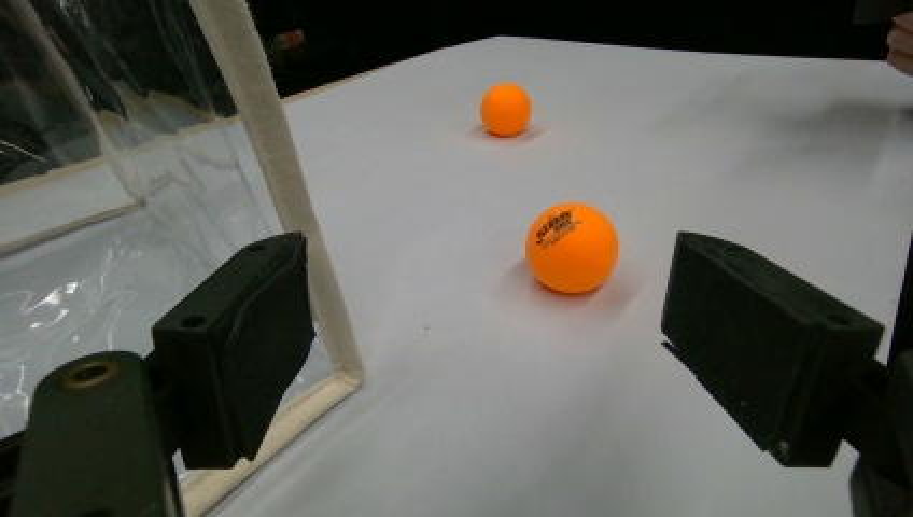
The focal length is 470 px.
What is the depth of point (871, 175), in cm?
28.9
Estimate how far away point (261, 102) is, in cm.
12.1
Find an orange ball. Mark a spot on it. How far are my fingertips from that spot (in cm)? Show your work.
Where the fingertips would meet: at (498, 267), depth ~ 11.2 cm
Orange ball: at (504, 108), depth ~ 35.5 cm
Ahead = object depth - fingertip depth = 35.5 - 11.2 = 24.3 cm
Right of the fingertips ~ 2.7 cm
Down from the fingertips ~ -11.6 cm
Straight-line distance = sqrt(ahead**2 + right**2 + down**2) = sqrt(24.3**2 + 2.7**2 + (-11.6)**2) = 27.1 cm
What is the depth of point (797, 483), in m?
0.138
